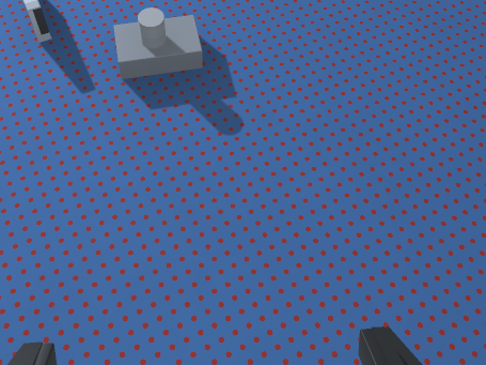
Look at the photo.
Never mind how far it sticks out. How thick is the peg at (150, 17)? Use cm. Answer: 2 cm.
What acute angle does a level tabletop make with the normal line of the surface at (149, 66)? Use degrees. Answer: 0°.
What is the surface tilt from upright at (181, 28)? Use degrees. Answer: 90°.
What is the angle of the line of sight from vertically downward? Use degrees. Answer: 28°.
